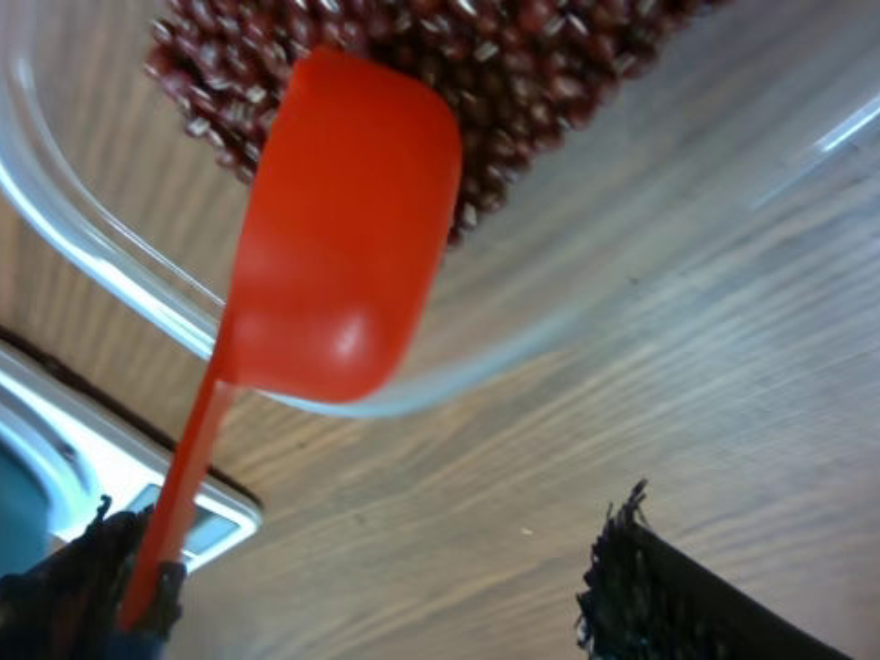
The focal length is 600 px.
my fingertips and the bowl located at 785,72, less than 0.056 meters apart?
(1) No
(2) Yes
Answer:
1
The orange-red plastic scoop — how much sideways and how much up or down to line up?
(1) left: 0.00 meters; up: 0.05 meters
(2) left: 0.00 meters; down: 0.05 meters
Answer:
1
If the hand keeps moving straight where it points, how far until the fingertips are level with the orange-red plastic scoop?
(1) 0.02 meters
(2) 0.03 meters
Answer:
2
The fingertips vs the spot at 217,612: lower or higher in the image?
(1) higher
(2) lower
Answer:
1
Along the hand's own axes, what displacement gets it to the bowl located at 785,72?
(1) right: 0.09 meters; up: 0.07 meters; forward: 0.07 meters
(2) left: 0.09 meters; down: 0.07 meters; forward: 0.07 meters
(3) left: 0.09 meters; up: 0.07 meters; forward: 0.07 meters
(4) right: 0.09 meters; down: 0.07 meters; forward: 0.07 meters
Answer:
1
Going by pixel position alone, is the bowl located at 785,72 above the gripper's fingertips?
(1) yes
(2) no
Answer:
1
